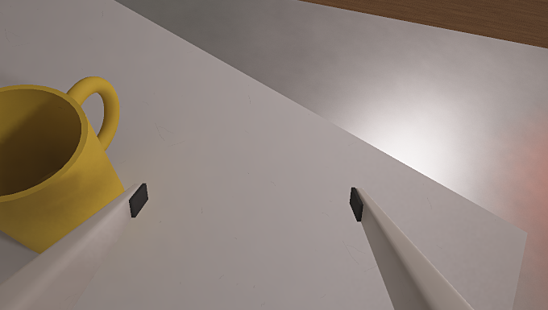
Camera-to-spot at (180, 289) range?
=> About 21.7 cm
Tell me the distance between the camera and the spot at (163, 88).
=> About 30.2 cm
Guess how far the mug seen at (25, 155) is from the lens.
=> About 21.7 cm
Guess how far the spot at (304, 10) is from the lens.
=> About 39.0 cm
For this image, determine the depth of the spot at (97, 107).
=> About 28.3 cm
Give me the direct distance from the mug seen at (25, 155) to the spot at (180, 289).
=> About 13.0 cm
